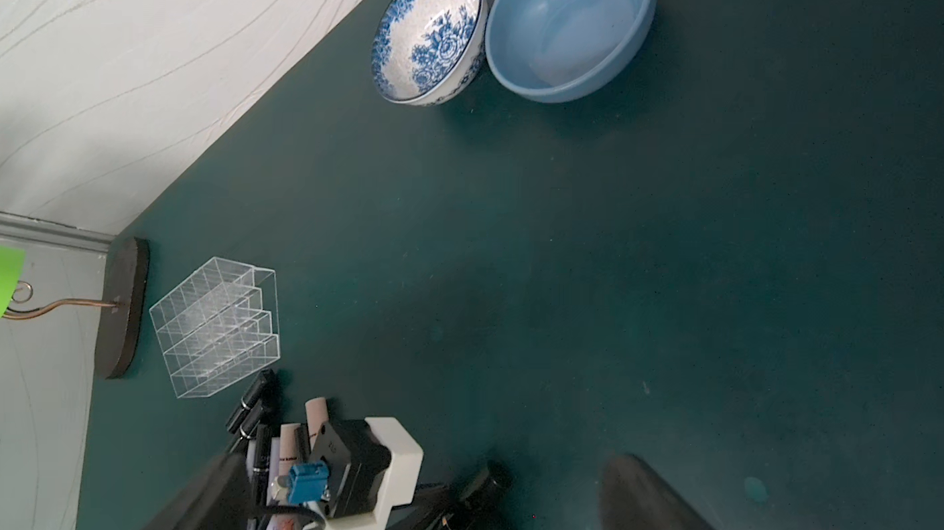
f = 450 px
Which gripper-frame move puts the fingers right at the plain blue bowl at column 572, row 11? [metres] Number only. Positive means right and down and forward. 0.117, -0.071, 0.313
What does the arm have to do, in the gripper's frame, to bring its fingertips to the blue-and-white bowl at column 429, row 41? [metres] Number only. Use signs: + is right and down and forward. 0.011, -0.044, 0.377
